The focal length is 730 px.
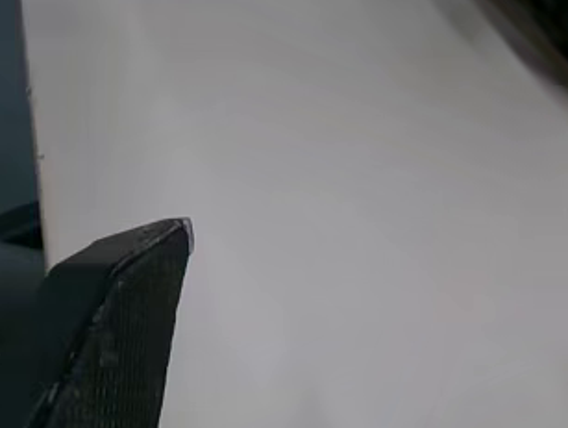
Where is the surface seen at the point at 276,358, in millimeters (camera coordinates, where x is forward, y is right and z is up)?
(207, -2, -40)

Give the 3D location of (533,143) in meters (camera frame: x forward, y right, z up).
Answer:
(0.239, 0.084, 0.024)

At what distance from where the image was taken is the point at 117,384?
0.251ft

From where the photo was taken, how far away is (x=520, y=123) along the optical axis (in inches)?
9.60

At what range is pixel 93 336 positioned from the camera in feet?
0.23

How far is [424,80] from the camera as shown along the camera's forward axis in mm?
257

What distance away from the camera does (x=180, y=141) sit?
251 millimetres

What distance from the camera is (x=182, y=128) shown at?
0.25 metres

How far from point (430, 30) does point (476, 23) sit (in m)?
0.02

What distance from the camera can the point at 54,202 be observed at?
0.796 ft

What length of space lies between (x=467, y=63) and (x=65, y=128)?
0.473 feet

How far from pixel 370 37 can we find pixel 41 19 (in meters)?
0.13

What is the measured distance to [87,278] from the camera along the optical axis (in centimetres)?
7.8

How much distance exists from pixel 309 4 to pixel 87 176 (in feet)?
0.35

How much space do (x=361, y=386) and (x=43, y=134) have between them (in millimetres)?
141

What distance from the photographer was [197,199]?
0.24 m

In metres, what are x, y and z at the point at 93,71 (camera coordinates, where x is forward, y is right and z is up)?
(0.272, -0.070, 0.053)

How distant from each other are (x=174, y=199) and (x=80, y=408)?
6.84 inches

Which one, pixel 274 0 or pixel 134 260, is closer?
pixel 134 260

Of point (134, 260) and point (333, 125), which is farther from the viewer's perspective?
point (333, 125)
